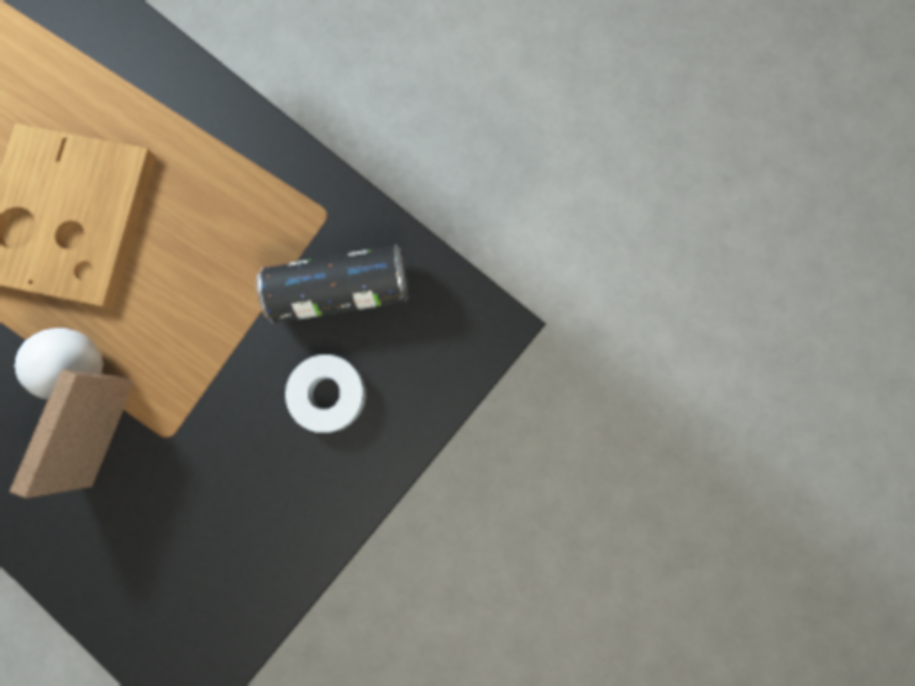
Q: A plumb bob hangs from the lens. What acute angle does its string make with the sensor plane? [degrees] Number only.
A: 82
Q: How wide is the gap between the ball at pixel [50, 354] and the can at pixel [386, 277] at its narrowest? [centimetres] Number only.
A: 16
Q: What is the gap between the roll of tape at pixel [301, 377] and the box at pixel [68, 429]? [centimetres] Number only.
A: 16
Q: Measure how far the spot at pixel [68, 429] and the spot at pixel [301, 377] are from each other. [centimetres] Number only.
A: 20
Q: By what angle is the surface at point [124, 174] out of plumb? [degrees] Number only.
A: 90
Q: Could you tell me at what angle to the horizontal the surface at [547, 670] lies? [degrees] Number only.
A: 0
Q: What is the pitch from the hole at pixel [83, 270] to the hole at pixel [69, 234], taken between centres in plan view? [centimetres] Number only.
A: 4
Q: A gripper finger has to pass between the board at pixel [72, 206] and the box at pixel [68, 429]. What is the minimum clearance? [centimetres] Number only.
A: 7
